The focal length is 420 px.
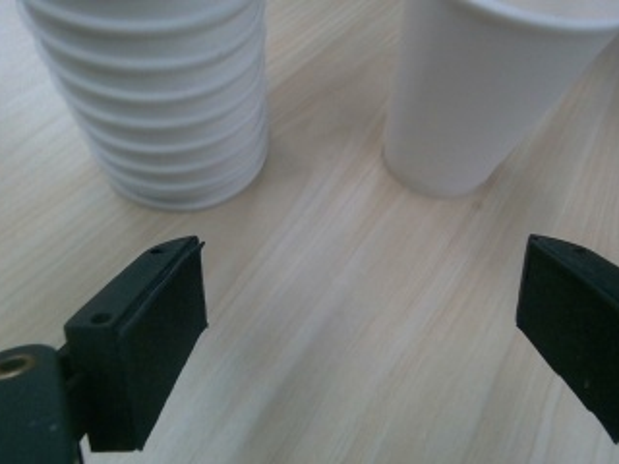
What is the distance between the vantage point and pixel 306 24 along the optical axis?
0.304 metres

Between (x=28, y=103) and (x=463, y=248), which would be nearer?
(x=463, y=248)

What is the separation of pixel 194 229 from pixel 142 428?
0.141 m

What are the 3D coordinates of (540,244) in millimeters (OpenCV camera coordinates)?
(49, 3, 87)

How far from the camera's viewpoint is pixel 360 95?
267 mm

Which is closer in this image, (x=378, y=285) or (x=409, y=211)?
(x=378, y=285)

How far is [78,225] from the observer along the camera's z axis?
201 mm

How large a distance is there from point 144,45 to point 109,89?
0.97 inches

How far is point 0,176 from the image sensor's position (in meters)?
0.213

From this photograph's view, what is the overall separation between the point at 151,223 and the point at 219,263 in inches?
1.58

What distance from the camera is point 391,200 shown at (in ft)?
0.734

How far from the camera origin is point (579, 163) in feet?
0.825

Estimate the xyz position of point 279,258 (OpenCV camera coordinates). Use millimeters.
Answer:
(-14, 12, 200)

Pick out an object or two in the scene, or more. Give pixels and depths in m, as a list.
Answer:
- cup (482,87): 0.164 m

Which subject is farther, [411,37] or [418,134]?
[418,134]

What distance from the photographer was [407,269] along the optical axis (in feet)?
0.664

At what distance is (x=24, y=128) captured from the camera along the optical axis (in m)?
0.231
